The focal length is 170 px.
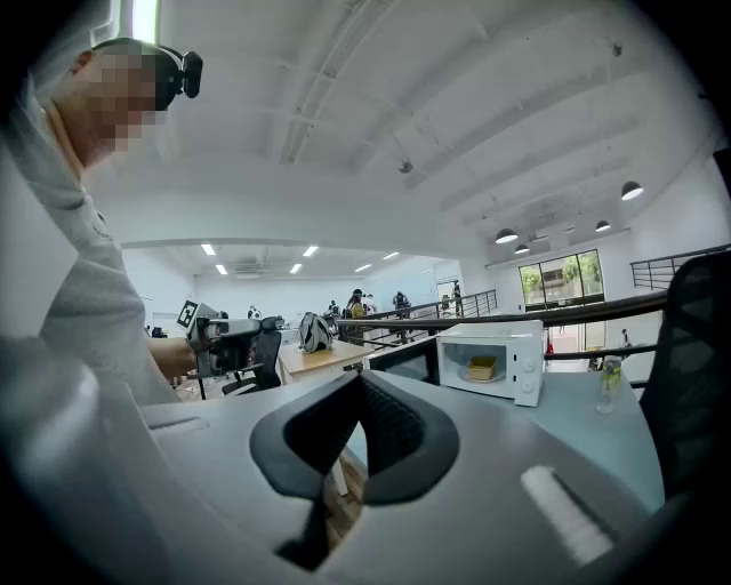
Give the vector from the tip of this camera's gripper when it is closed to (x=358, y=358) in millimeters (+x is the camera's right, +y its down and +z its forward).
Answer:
(-28, 614, 1453)

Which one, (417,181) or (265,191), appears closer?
(265,191)

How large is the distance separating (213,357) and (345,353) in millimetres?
1521

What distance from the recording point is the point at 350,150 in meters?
2.468

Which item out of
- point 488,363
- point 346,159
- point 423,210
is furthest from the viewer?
point 423,210

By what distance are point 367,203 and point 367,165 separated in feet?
2.340

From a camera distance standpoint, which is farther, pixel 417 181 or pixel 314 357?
pixel 417 181

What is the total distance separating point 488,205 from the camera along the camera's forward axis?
4.122 meters

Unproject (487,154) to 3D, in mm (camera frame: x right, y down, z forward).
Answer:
(2547, -2696, 2538)

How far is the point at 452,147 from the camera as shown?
251.7 centimetres

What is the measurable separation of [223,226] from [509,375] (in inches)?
110.28

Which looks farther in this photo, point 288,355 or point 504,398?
point 288,355

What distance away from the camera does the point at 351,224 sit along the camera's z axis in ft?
9.448

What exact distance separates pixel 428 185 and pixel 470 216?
2.232m

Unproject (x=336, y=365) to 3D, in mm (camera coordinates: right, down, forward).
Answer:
(-222, 681, 1432)

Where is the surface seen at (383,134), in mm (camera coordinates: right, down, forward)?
(331, -2361, 2144)

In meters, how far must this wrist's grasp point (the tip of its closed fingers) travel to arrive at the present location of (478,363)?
0.903

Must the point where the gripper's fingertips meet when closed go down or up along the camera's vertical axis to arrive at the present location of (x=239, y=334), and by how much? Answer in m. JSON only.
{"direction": "down", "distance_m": 0.031}

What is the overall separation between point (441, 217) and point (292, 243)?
13.841 feet

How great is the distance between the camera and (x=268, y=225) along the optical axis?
208.0 cm

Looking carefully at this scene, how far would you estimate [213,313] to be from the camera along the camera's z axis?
30.6 cm

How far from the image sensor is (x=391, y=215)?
3.467 m

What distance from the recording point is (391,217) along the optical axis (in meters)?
3.447

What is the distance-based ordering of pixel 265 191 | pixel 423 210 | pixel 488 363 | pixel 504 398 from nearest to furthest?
pixel 504 398
pixel 488 363
pixel 265 191
pixel 423 210

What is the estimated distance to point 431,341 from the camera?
2.383 feet

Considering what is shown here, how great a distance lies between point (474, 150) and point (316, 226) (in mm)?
3356

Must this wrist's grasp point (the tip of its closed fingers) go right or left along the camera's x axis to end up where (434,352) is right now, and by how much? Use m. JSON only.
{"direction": "right", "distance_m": 0.343}
